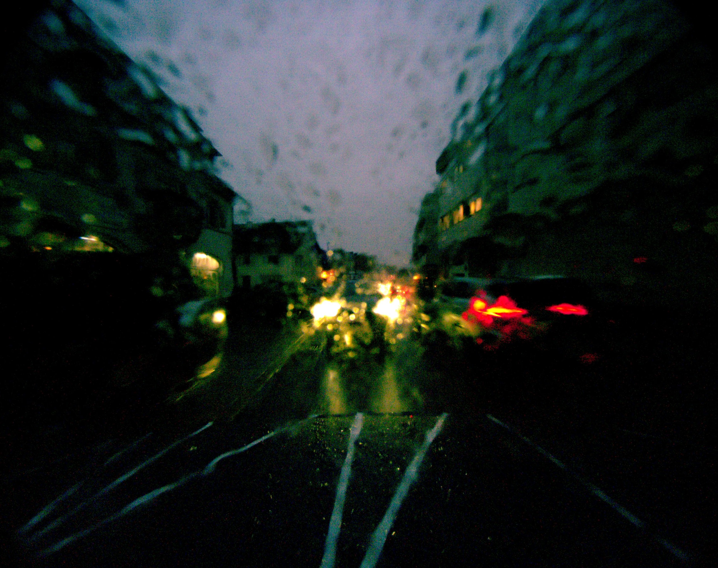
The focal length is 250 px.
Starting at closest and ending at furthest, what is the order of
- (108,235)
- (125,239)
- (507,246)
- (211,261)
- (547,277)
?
(108,235)
(125,239)
(547,277)
(507,246)
(211,261)

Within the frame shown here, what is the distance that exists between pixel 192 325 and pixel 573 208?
11.0 meters

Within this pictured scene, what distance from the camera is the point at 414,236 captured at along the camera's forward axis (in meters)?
49.4

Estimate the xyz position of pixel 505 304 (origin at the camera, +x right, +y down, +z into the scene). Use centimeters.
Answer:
(207, 25, 361)

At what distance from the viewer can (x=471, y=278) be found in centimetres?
1701

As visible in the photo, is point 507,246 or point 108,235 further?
point 507,246

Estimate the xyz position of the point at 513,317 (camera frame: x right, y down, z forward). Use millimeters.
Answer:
(2081, 412, 3419)

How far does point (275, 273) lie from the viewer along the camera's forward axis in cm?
3146

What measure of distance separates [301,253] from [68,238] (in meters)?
26.0

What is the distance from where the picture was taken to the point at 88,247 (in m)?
7.98

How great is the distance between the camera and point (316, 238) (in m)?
37.0

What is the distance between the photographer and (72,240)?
24.6 ft

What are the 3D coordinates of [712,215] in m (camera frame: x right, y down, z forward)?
(7.47, -1.50, 5.35)

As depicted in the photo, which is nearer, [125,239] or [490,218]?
[125,239]

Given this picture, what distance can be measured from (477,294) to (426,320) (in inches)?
82.9

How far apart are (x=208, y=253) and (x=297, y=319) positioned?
753cm

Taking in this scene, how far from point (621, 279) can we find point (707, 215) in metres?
2.19

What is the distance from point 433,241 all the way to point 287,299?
64.5 feet

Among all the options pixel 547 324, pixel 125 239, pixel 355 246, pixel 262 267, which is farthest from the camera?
pixel 262 267

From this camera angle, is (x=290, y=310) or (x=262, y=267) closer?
(x=290, y=310)

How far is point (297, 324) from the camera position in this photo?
34.4 feet

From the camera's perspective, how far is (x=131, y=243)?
932cm

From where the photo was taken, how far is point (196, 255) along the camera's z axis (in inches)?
518
